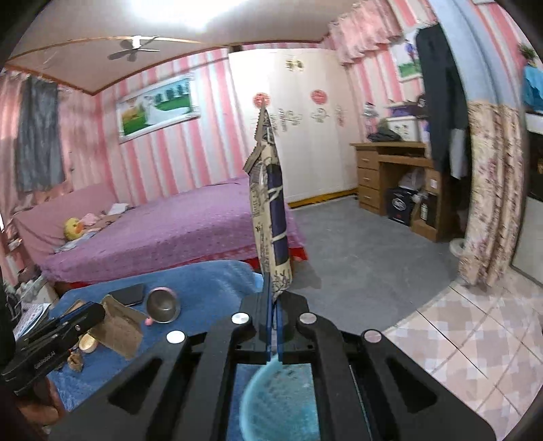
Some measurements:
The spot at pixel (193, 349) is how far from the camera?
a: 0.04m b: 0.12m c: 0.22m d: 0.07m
d
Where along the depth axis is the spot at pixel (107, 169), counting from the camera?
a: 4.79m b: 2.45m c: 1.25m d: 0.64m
b
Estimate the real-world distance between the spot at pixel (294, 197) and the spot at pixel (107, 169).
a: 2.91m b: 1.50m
a
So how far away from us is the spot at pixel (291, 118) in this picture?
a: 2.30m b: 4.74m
a
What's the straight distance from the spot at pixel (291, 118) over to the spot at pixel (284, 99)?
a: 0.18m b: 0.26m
b
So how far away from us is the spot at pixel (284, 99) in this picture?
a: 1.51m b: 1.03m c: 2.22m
c
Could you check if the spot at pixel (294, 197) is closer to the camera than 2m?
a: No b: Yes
a
